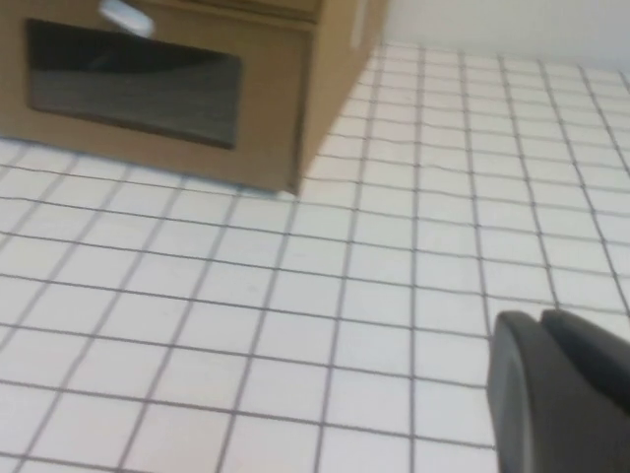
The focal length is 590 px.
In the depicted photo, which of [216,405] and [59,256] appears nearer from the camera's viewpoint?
[216,405]

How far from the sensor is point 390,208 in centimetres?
48.3

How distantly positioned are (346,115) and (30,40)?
292mm

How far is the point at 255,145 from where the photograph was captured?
1.494 ft

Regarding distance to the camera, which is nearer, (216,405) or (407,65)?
(216,405)

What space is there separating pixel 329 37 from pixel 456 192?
16.8cm

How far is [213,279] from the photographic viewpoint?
40.2 centimetres

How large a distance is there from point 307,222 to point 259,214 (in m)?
0.04

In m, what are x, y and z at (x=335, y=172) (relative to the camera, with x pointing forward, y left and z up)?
(0.518, -0.025, 0.067)

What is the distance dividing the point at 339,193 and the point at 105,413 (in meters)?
0.26

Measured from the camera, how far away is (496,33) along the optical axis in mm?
756

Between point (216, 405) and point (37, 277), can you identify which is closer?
point (216, 405)

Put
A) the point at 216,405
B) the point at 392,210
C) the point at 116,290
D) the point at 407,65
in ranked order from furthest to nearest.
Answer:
the point at 407,65, the point at 392,210, the point at 116,290, the point at 216,405

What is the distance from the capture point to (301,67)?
0.41m

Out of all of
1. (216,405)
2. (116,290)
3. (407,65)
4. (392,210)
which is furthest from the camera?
(407,65)

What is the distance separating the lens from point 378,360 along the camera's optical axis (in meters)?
0.36

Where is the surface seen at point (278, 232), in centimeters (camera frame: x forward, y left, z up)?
(44.8, 2.1, 1.3)

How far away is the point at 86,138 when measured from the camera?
49.8cm

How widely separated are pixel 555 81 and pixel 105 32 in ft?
1.70

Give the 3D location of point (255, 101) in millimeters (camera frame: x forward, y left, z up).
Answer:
(435, 37, 109)

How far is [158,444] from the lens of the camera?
1.001 feet

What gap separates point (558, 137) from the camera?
1.969ft

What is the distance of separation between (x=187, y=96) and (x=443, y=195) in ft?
0.73
